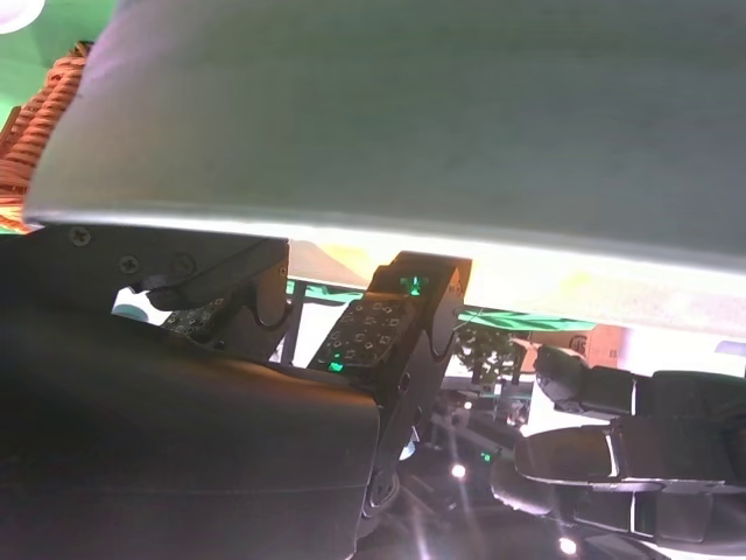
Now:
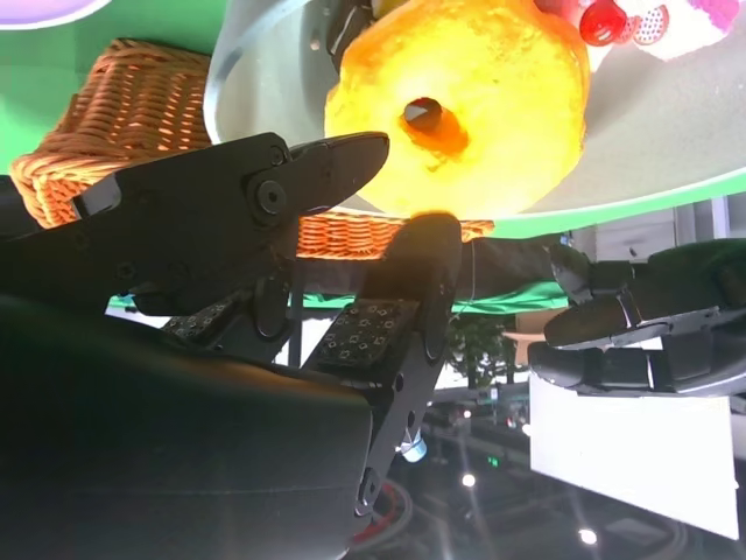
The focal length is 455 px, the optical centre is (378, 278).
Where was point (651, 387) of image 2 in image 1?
[630, 531]
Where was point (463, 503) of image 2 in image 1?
[450, 492]
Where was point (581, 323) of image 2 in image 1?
[556, 451]
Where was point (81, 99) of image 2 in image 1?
[23, 112]
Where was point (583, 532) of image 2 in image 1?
[563, 541]
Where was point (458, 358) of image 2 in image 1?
[466, 352]
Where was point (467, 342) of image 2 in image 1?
[478, 337]
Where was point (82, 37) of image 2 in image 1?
[37, 36]
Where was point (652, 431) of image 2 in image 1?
hidden
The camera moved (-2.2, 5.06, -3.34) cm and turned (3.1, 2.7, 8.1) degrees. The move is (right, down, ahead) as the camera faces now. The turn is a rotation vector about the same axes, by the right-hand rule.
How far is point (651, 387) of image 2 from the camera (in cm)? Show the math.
Same point in image 1: (630, 531)
Lens distortion: small
Corrected for the turn = (630, 531) rotated by (-3.1, -2.7, -8.1) degrees = (644, 520)
Shift in y = 520 − 387 = 133 px
Pixels from centre = 520 − 278 = 242 px
Depth = (focal length × move down − pixels from centre × move ahead) / shift = (455 × 5.06 − 242 × (-3.34)) / 133 = (2302.3 − (-808.28)) / 133 = 3110.58 / 133 = 23.4 cm
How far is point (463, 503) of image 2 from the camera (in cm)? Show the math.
Same point in image 1: (450, 492)
Lens distortion: small
Corrected for the turn = (450, 492) rotated by (-3.1, -2.7, -8.1) degrees = (462, 510)
Shift in y = 510 − 503 = 7 px, too small to triangulate
Estimated depth ≈ 472.5 cm
